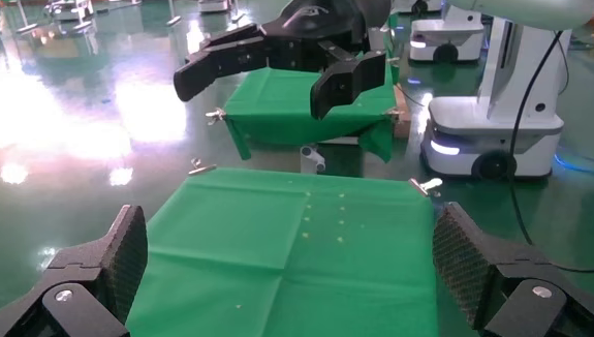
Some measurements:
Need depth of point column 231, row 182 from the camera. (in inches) 40.4 in.
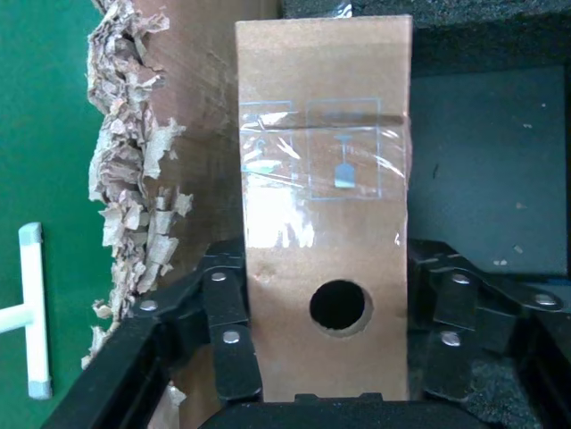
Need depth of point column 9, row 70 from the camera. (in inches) 14.6 in.
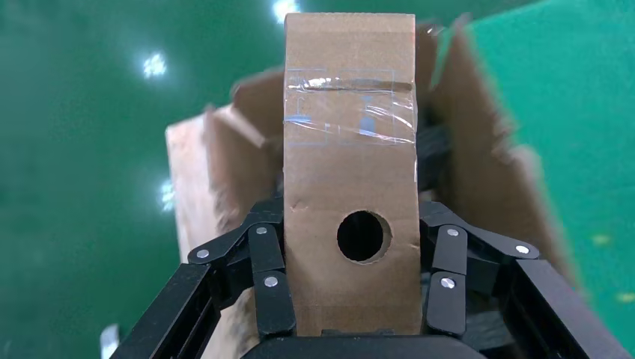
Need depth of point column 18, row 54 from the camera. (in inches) 27.1 in.
